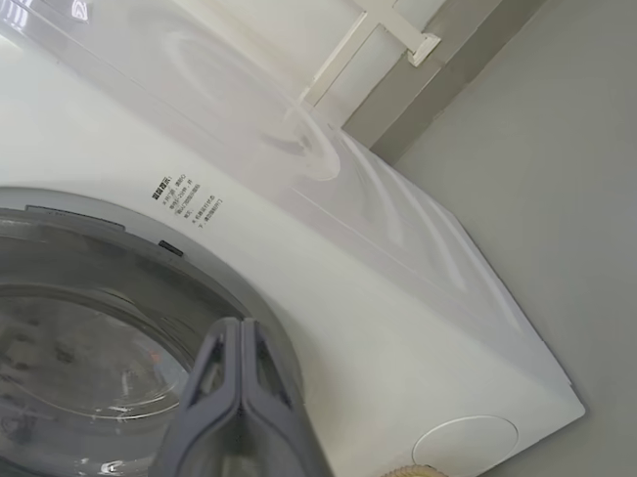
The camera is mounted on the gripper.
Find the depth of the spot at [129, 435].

0.513 m.

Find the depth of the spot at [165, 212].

0.340 m.

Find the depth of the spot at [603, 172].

0.679 m.

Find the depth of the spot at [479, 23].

0.971 m.

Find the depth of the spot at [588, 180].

0.689 m.

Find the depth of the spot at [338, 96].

1.131 m.

